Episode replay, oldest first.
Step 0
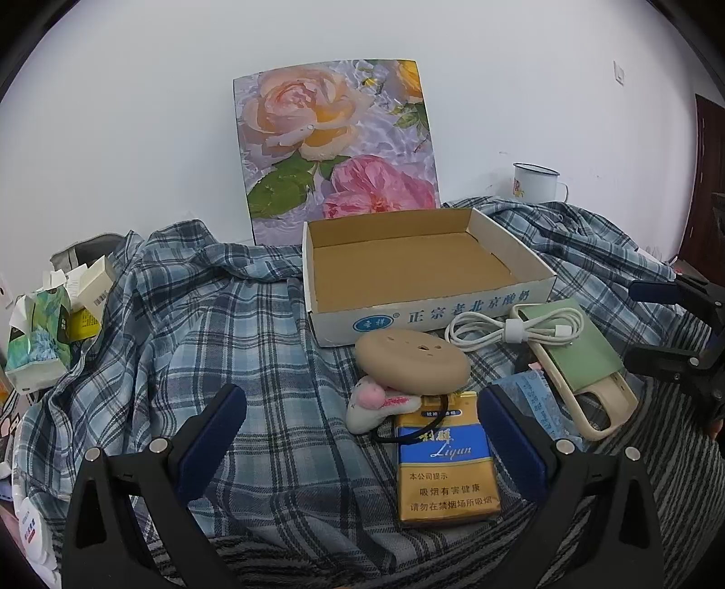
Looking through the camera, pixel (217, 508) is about 4.7 inches away.
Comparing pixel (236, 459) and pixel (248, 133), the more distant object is pixel (248, 133).
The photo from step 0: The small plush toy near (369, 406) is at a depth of 6.3 inches.
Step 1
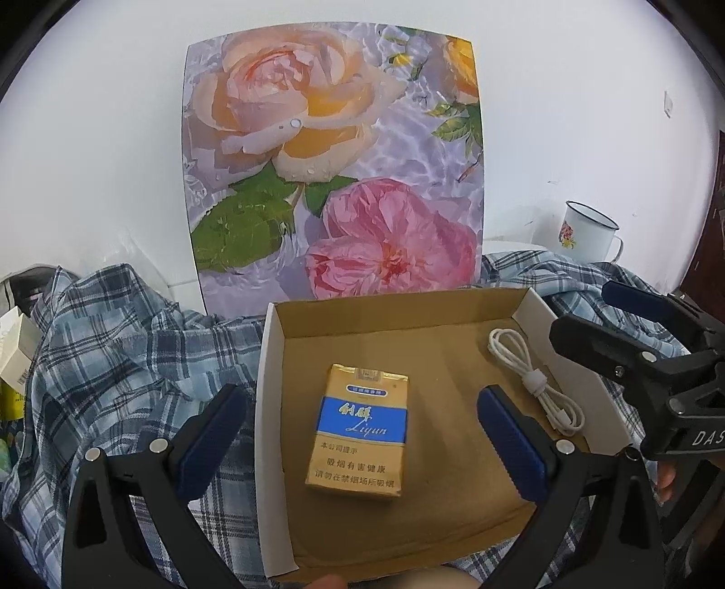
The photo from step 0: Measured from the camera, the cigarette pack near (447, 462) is 5.1 inches away.
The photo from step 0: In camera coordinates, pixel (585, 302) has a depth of 9.7 inches.
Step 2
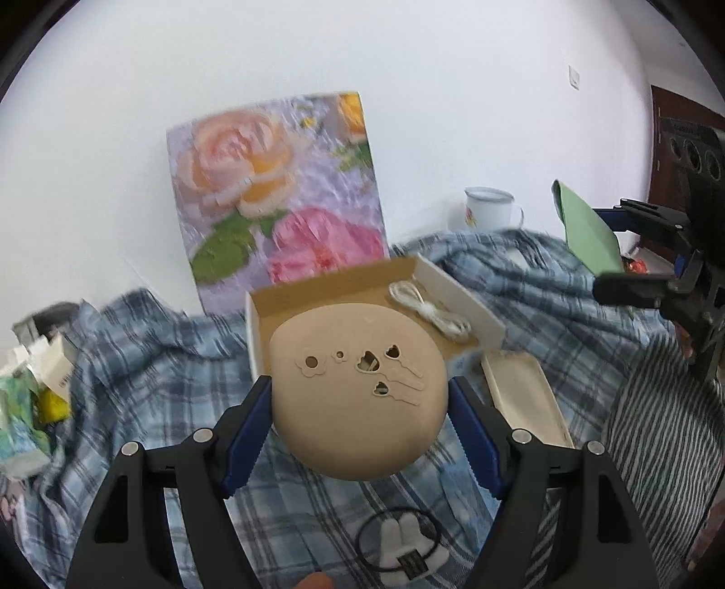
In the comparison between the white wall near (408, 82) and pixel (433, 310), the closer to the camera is pixel (433, 310).
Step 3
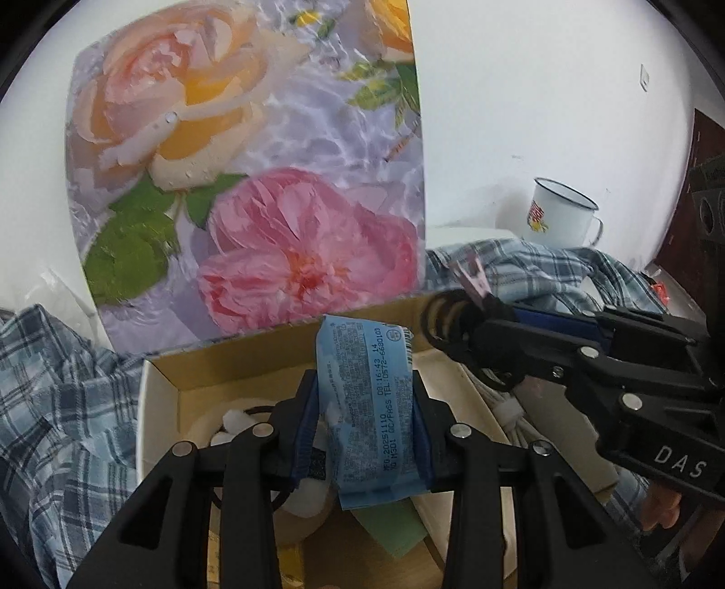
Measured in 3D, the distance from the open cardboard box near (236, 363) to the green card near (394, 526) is 5.2 inches.
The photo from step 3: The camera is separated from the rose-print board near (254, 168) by 6.5 inches.
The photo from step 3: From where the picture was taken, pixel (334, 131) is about 6.7 inches away.
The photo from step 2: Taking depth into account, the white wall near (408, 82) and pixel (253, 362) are 21.7 inches apart.
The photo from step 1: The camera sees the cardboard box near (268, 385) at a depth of 6.2 inches.
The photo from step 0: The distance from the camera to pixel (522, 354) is 7.9 inches.
